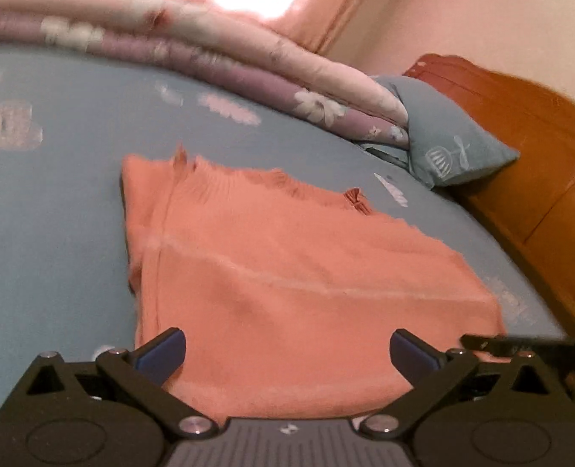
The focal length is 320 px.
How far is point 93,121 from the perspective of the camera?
0.343m

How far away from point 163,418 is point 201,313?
0.129 meters

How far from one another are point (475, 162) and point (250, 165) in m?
0.839

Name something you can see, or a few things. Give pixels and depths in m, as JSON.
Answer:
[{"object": "blue sheet", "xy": [45, 223], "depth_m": 0.188}, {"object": "wooden headboard", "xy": [556, 174], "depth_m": 0.758}, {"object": "blue pillow", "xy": [449, 139], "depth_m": 0.928}, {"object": "folded floral quilt", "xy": [215, 62], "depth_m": 0.712}, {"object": "orange sweater", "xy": [274, 276], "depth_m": 0.239}]

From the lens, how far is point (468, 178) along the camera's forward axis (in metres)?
0.945

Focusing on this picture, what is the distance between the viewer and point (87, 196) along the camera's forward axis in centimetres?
23.4

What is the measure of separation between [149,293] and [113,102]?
0.397 metres

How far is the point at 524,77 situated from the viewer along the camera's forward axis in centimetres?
98.8

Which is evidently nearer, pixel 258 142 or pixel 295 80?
pixel 258 142

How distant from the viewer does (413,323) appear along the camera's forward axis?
0.288 meters

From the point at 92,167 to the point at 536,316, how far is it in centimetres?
89.3

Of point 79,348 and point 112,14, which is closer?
point 79,348

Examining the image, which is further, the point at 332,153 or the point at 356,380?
the point at 332,153

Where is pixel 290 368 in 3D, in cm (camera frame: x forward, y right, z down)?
(18.9, 0.2, 8.5)

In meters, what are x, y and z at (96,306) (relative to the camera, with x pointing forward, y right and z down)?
(0.164, -0.116, 0.042)

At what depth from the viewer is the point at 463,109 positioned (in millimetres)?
1154

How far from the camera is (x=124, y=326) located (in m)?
0.164

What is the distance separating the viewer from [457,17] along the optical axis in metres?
1.337
